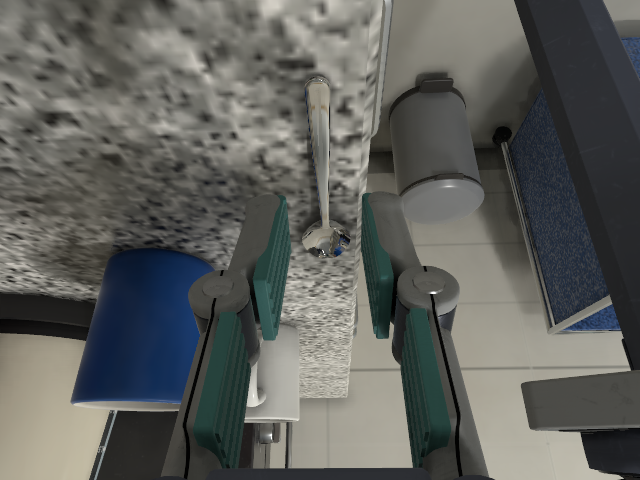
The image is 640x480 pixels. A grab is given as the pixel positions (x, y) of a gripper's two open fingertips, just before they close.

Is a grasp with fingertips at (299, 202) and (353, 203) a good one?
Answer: Yes

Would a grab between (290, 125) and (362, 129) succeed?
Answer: No

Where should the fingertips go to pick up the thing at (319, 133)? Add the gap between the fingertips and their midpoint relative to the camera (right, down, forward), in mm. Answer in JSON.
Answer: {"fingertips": [[291, 181], [352, 182]], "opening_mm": 30, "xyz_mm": [1, -28, 202]}

